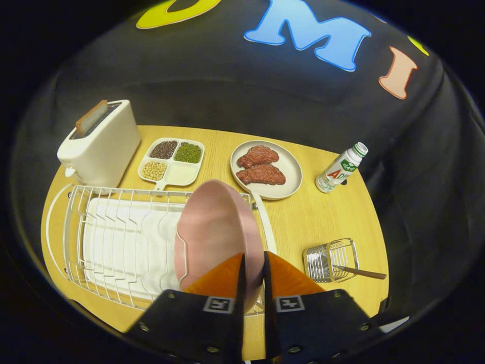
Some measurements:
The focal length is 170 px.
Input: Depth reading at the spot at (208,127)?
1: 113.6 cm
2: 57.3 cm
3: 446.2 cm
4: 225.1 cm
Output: 2
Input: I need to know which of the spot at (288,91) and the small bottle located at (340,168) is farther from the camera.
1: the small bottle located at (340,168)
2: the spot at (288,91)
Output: 2
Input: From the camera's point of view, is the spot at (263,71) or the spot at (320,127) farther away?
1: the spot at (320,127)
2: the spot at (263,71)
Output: 1
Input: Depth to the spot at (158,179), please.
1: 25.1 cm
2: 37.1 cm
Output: 2
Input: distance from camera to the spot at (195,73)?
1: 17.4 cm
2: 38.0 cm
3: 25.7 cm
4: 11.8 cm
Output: 2
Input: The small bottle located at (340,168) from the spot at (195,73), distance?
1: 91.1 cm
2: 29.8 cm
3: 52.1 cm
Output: 3
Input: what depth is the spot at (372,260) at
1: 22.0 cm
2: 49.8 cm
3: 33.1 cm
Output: 3
